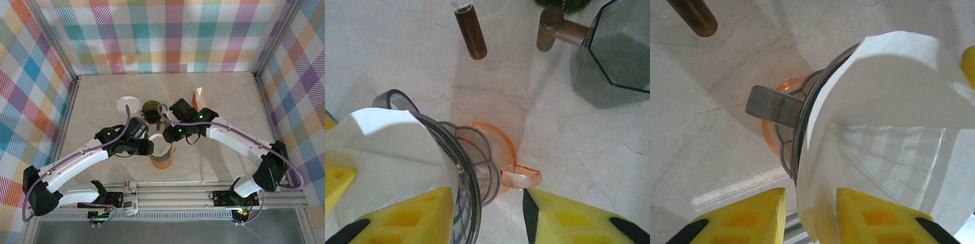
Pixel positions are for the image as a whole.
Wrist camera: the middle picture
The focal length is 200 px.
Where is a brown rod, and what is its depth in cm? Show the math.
Location: (545, 37)
Opposite edges: (539, 26), (586, 34)
Apparent span = sqrt((586 - 539)^2 + (34 - 26)^2) = 48 px
True span: about 4.0 cm
Distance from the camera = focal length * true span / apparent span = 200 * 4.0 / 48 = 16.7 cm
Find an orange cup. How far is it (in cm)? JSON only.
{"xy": [497, 147], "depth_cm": 25.9}
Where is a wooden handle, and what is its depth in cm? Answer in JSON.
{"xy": [571, 32], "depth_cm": 16.7}
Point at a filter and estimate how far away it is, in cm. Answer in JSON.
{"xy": [386, 147], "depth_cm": 13.3}
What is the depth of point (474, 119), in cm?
27.7
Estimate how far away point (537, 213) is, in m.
0.07
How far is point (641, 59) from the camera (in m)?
0.22
